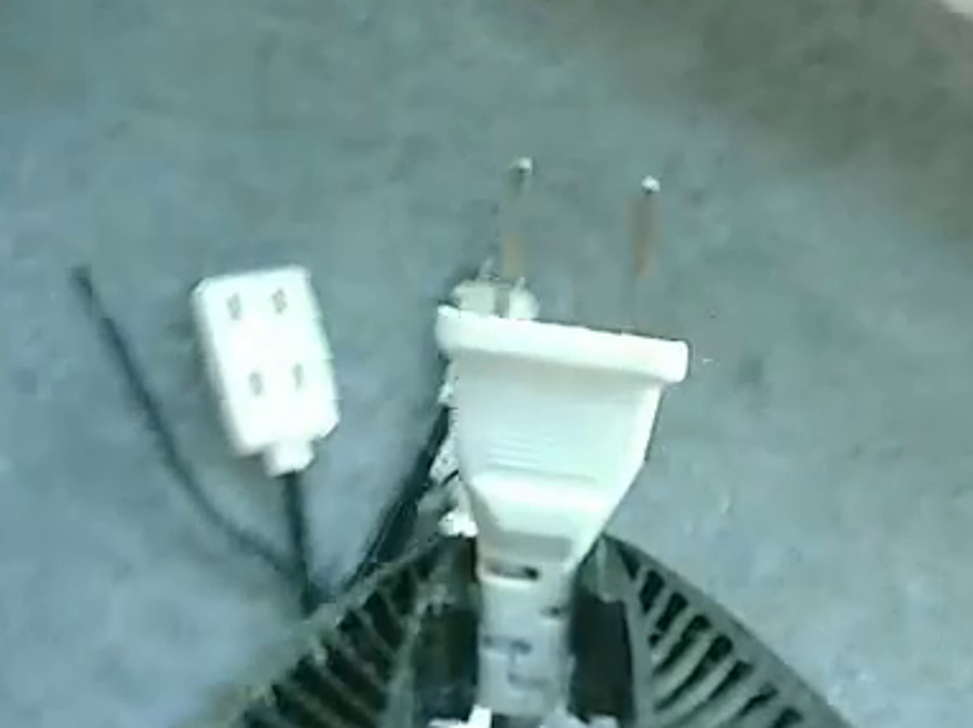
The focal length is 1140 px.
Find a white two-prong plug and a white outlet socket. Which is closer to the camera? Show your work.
White two-prong plug: at (551, 398), depth ≈ 11.4 cm
White outlet socket: at (266, 360), depth ≈ 31.8 cm
Depths: 11.4 < 31.8
Closer: white two-prong plug
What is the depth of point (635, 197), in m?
0.40
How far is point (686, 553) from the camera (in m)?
0.38
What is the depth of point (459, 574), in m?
0.12
